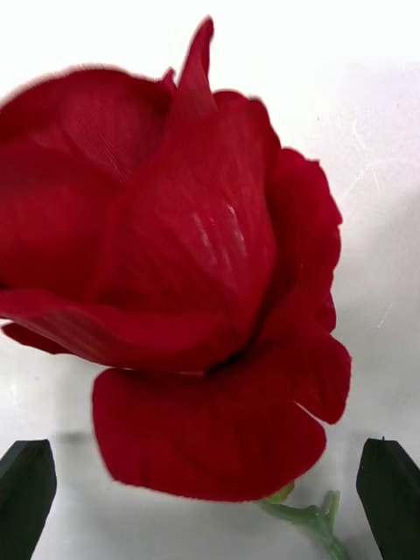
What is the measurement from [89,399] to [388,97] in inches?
5.54

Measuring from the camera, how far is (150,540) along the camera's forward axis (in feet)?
0.40

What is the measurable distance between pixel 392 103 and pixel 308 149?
0.03 meters

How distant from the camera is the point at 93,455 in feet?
0.39

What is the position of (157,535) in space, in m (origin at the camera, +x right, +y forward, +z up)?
(-0.018, 0.121, -0.091)

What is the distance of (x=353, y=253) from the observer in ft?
0.37

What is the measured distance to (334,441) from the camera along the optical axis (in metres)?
0.12

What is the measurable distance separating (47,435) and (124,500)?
1.39 inches

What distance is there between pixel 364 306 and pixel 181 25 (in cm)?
10.9

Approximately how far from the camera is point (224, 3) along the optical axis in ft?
0.35

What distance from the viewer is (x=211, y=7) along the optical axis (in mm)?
107

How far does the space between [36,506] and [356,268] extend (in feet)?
0.39

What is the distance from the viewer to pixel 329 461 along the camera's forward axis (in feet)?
0.39

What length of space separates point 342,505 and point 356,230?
9.7cm

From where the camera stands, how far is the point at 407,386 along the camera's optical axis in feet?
0.39

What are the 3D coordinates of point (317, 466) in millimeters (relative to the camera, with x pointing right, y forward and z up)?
(38, 120, -66)

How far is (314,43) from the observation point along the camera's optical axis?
108mm

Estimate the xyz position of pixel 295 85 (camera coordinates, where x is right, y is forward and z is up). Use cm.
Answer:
(2.8, 10.9, 6.3)
